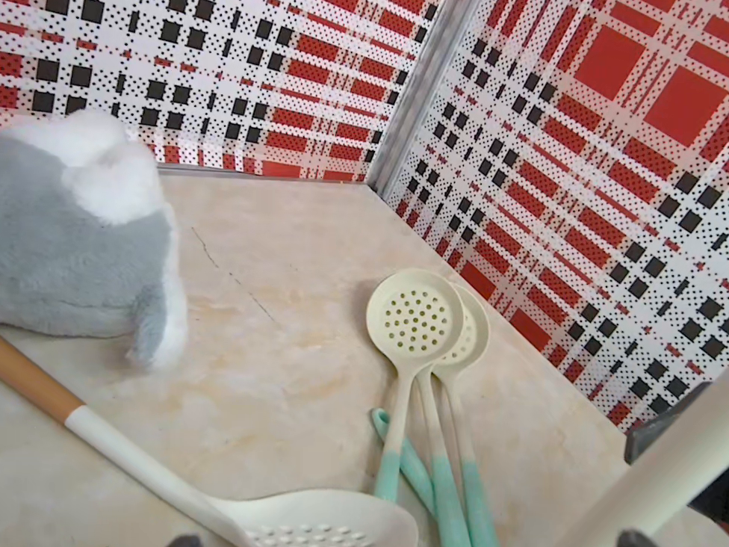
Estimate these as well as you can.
Where along the depth axis is point (257,279), counting from the camera?
A) 27.9 cm
B) 53.4 cm
B

Which is the far one, point (202,518) or point (633,321)?
A) point (202,518)
B) point (633,321)
B

Looking at this photo, what's the depth of point (61,46)?
A) 53.9 cm
B) 25.5 cm
A

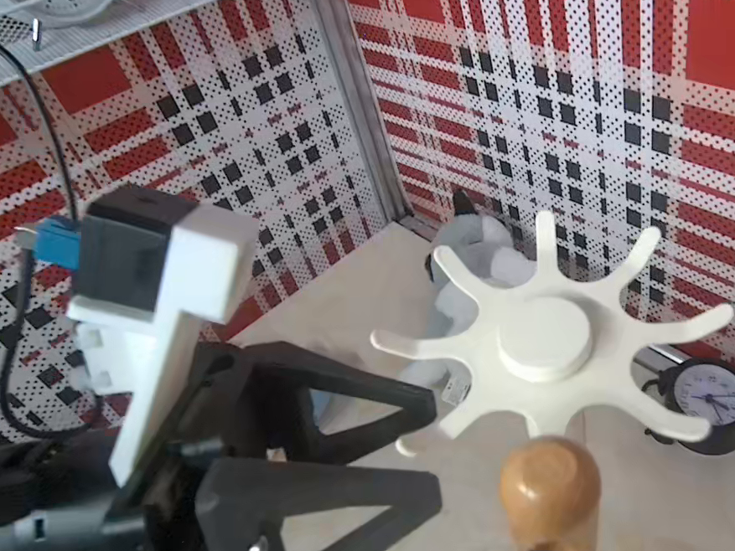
Where along the depth axis is point (218,294), counting from the camera?
A) 10.9 cm
B) 20.8 cm
B

Which is the far one, point (362,76) or point (450,84)?
A) point (362,76)
B) point (450,84)
A

Looking at this photo, what's the depth of point (385,227)?
A) 53.8 cm
B) 91.7 cm
B

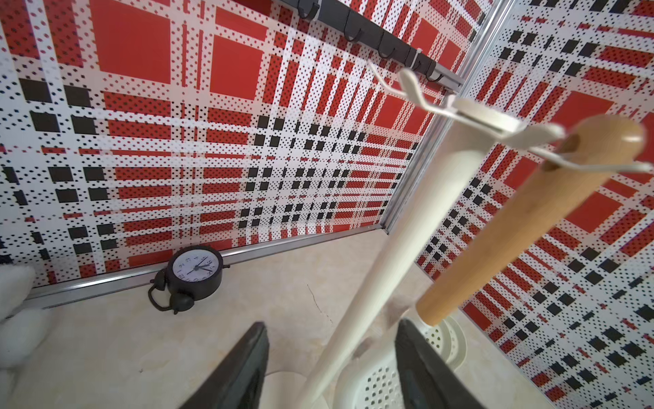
Where along the depth axis is point (219,163), counting from the camera?
A) 28.2 cm
B) 41.4 cm
C) 60.8 cm
B

Which is the far one, point (107,77) or point (417,374)?
A) point (417,374)
B) point (107,77)
B

Looking at this photo, what's the depth of point (160,337)?
A) 17.9 cm
B) 34.1 cm
C) 9.4 cm
D) 65.1 cm
B

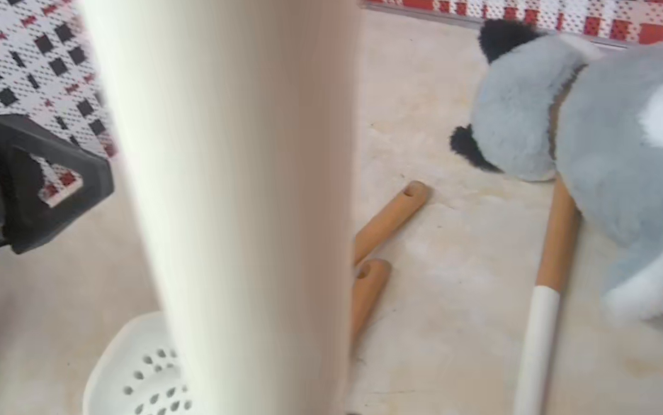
Where along the depth axis is point (495,23), counting from the camera?
A) 47.0 cm
B) 32.2 cm
A

Which is the far one, point (3,48) or point (35,409)?
A) point (3,48)
B) point (35,409)
A

Looking at this photo, what's the depth of point (453,308)?
A) 19.1 cm
B) 37.8 cm
B

